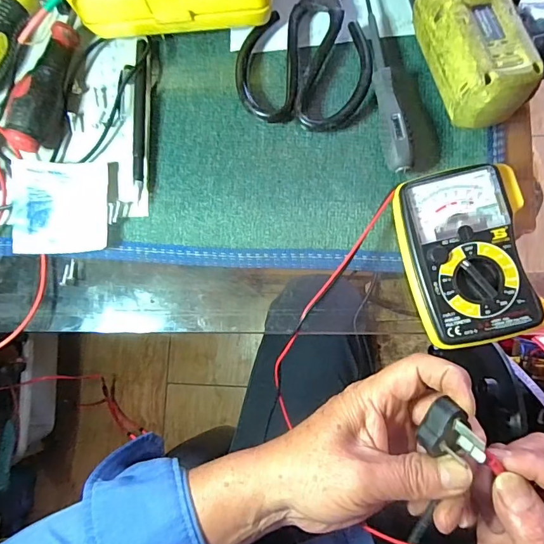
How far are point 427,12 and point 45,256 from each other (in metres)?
0.33

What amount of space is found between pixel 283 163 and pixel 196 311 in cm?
13.2

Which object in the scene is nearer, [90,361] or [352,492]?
[352,492]

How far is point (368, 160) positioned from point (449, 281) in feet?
0.38

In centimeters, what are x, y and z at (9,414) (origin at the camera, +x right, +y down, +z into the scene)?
(-47.6, 26.0, 77.6)

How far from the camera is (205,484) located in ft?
0.91

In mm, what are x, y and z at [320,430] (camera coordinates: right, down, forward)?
(31, 100, 261)

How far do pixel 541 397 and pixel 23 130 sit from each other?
0.50 m

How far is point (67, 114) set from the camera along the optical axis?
34.7cm

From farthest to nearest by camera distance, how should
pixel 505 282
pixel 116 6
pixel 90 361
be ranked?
1. pixel 90 361
2. pixel 116 6
3. pixel 505 282

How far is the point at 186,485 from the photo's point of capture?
0.28 meters

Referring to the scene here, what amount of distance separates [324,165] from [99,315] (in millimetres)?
206

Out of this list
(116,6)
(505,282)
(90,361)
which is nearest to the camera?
(505,282)

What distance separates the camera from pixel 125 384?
1.01 m

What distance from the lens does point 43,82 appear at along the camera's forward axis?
0.33 meters

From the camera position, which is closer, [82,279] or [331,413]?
[331,413]

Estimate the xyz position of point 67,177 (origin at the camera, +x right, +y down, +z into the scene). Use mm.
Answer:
(-157, -72, 334)

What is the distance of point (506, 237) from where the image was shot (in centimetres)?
26.5

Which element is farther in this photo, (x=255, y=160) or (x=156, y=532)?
(x=255, y=160)

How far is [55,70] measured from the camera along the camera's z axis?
0.34 metres

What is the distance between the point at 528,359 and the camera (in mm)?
427

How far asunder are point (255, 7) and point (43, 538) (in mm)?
390

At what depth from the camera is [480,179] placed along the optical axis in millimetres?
278
